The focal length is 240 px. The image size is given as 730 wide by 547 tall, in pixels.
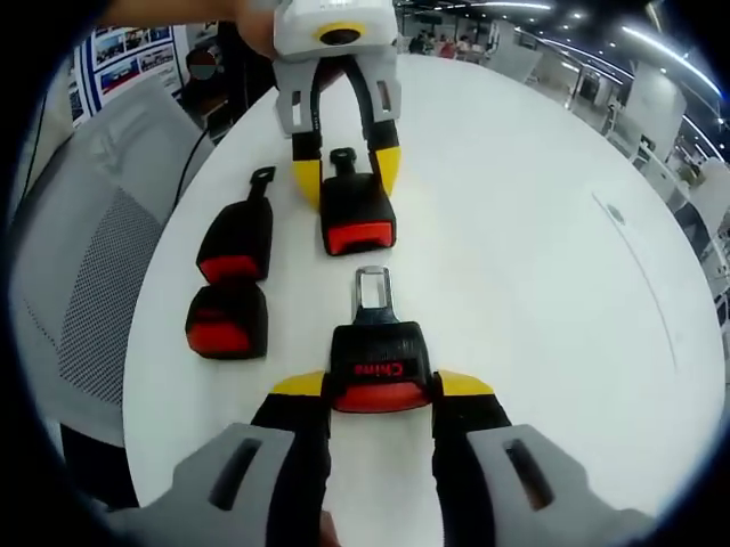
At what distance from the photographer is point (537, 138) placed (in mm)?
299

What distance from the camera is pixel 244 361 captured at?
13.6 cm

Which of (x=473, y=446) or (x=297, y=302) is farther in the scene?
(x=297, y=302)

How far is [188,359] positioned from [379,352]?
0.458 feet

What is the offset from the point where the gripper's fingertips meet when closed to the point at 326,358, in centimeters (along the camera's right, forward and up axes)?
(-3.2, 1.5, 1.0)

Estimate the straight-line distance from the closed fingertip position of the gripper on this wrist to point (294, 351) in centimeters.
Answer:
5.7

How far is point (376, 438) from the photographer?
0.11 metres

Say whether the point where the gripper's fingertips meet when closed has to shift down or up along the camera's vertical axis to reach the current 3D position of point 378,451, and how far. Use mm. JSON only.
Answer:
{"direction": "down", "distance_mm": 38}

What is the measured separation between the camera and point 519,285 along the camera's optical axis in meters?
0.17

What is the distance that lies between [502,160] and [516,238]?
13.4 cm

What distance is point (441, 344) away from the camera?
0.15 m

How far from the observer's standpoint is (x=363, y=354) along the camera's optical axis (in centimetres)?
12.0

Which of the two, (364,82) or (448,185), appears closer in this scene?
(364,82)

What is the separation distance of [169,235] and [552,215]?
0.43m

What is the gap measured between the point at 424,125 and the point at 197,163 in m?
0.35

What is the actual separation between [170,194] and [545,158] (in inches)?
21.53

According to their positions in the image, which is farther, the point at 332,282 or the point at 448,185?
the point at 448,185

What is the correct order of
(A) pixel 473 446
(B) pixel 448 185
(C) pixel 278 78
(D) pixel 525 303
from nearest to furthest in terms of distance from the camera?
(A) pixel 473 446 → (C) pixel 278 78 → (D) pixel 525 303 → (B) pixel 448 185

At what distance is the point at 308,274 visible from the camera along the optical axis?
0.18 meters

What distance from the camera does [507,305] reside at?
0.535 feet

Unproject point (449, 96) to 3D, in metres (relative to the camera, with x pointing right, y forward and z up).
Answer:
(0.163, 0.385, 0.371)

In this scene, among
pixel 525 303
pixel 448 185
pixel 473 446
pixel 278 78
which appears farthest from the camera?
pixel 448 185

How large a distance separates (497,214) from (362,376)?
18.7 centimetres

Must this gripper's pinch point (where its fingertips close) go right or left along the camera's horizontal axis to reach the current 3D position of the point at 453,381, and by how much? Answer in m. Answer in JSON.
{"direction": "right", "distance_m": 0.032}

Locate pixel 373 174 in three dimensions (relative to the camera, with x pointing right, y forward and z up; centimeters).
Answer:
(0.1, 19.1, 8.3)

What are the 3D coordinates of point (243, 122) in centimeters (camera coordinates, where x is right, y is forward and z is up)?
(-25.8, 36.6, 30.6)

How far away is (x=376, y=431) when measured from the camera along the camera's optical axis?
0.12 metres
